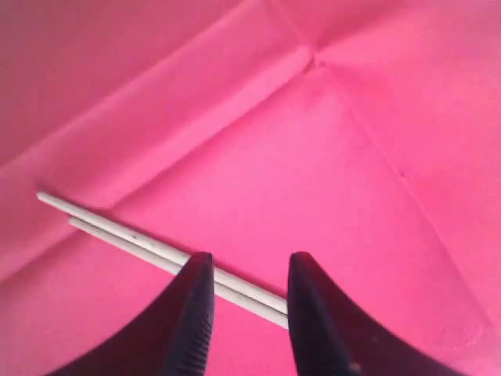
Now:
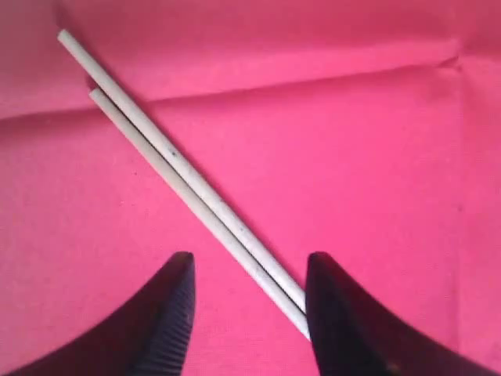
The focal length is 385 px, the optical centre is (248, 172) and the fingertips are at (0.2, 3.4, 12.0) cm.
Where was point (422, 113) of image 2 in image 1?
[312, 117]
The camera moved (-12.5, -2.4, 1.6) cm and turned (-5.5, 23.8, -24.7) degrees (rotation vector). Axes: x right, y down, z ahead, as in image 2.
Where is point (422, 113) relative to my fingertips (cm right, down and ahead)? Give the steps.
Same point in image 1: (312, 117)
Lens distortion: small
Without the rotation = (312, 117) rotated by (5.5, -23.8, 24.7) degrees = (180, 77)
Disparity in x = 180 - 422 = -242 px
Pixels from centre = 180 - 248 = -68 px
Depth = (focal length * move right - pixels from centre * move ahead) / disparity = (385 * (-12.5) - (-68) * 1.6) / (-242) = (-4812.5 - (-108.8)) / (-242) = -4703.7 / (-242) = 19.4 cm
Right of the camera = (x - centre x) * depth / focal length = (422 - 248) * 19.4 / 385 = 8.8 cm
Down from the camera = (y - centre y) * depth / focal length = (113 - 172) * 19.4 / 385 = -3.0 cm
From the fingertips = (right, down, depth) - fingertips = (8.8, -3.0, 19.4) - (0.2, 3.4, 12.0) = (8.6, -6.4, 7.4) cm
Would the fingertips close on that exact spot? no
